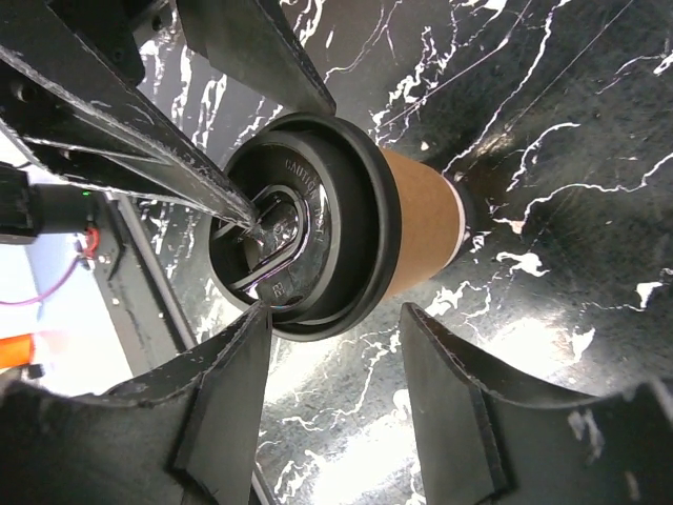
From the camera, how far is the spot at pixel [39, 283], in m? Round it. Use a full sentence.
The camera is separated from the spot at pixel [39, 283] by 0.76 m.

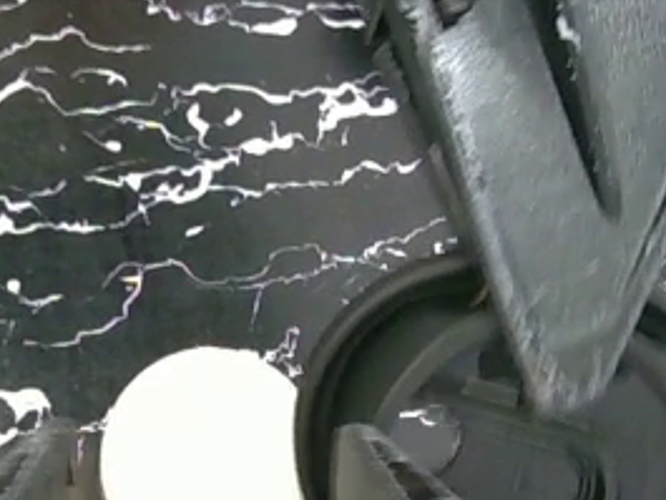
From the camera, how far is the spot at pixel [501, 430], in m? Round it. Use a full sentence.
The camera is separated from the spot at pixel [501, 430] by 0.19 m.

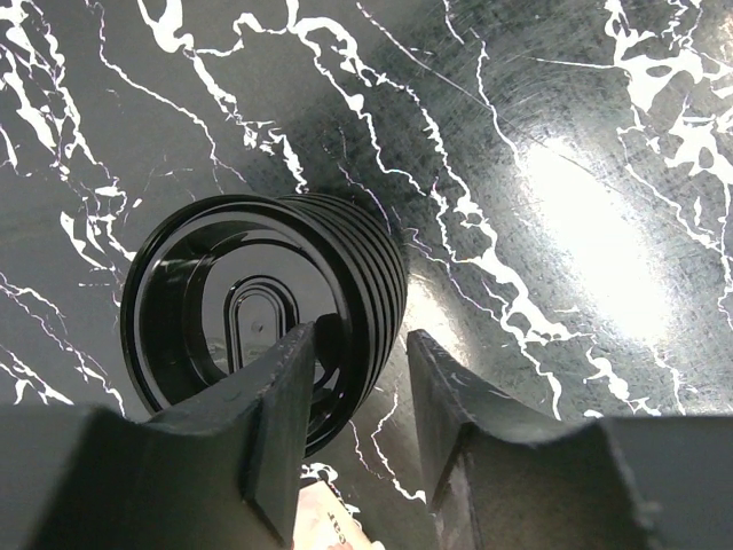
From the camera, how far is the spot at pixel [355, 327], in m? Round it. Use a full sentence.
The camera is separated from the spot at pixel [355, 327] by 0.14 m.

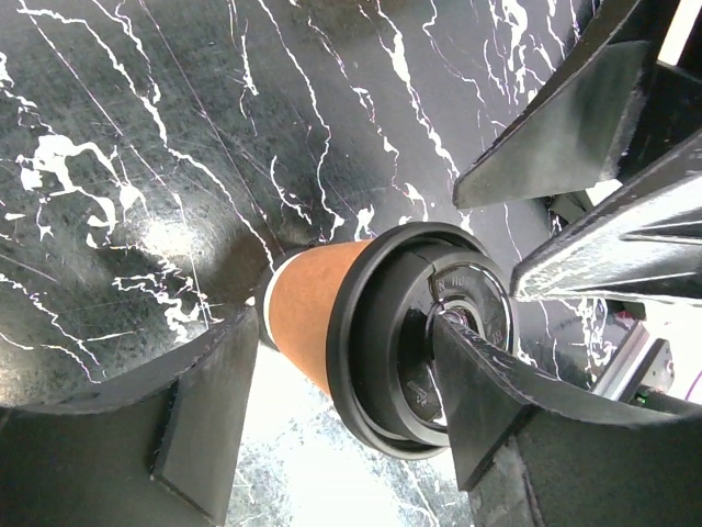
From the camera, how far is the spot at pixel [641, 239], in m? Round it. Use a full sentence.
The camera is separated from the spot at pixel [641, 239] by 0.13 m.

